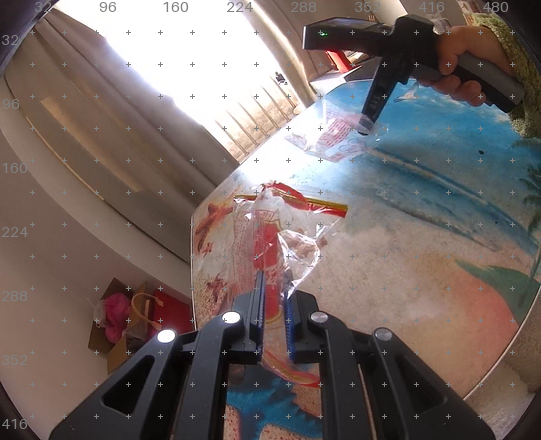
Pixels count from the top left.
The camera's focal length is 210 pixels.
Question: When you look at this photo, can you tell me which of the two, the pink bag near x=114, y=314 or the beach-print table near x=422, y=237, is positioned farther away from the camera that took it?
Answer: the pink bag

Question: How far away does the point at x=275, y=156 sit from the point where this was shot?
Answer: about 41.0 cm

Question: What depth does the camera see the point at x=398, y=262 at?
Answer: about 14.2 cm

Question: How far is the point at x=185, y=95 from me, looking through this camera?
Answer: about 159.9 cm

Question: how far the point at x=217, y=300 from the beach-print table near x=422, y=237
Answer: about 24.2 cm

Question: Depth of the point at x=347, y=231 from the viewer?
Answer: about 19.4 cm

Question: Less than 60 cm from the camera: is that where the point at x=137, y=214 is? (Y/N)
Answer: N

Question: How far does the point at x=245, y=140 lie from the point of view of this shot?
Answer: about 205.9 cm

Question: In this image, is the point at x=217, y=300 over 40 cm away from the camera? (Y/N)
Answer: N

